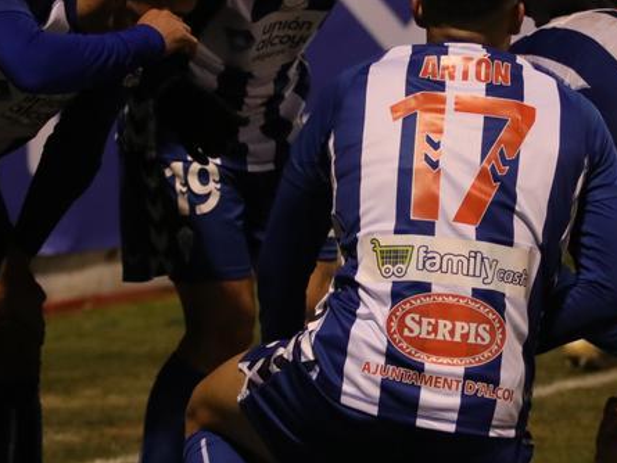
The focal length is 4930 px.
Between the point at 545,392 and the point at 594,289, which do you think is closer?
the point at 594,289

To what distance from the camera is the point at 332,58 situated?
22761 millimetres

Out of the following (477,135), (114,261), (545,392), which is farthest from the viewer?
(114,261)

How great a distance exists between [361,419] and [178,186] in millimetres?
2561

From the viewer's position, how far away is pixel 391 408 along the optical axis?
9280 millimetres

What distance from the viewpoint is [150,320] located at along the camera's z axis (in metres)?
20.8

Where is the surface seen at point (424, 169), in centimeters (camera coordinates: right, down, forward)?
(22, -12, 940)

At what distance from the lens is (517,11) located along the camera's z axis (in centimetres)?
1062

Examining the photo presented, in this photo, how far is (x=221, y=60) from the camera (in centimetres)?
1198

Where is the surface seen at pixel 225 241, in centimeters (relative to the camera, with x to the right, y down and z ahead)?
(-20, 2, 1186)

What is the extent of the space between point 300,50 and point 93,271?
953 cm

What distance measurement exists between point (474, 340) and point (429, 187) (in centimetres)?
31

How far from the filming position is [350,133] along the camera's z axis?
957cm

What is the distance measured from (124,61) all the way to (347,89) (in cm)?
48

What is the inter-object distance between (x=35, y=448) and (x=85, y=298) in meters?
10.2

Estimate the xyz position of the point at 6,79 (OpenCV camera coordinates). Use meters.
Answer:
(-0.65, -0.32, 10.57)

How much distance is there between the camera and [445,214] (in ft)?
30.6

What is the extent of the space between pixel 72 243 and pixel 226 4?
9717mm

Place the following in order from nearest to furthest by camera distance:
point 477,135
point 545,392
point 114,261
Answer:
1. point 477,135
2. point 545,392
3. point 114,261

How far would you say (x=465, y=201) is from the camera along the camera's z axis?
369 inches

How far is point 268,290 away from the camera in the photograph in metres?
10.1

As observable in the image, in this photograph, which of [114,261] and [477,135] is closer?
[477,135]

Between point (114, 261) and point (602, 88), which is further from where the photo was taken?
point (114, 261)
